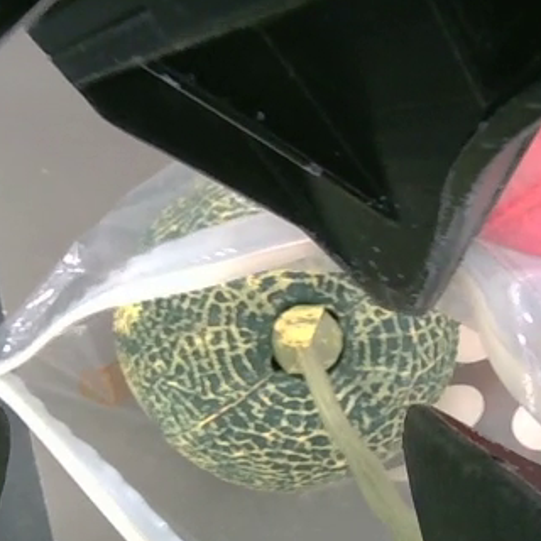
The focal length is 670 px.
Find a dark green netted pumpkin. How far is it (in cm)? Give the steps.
Location: (205, 374)
Edge pixels: (147, 413), (458, 339)
Apparent span = √((458 - 147)² + (413 - 339)²) = 320 px
Actual span ≈ 10.2 cm
Depth = focal length × actual span / apparent span = 670 × 10.2 / 320 = 21.4 cm
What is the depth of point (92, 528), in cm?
28.9
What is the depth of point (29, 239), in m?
0.313
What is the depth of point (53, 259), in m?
0.311
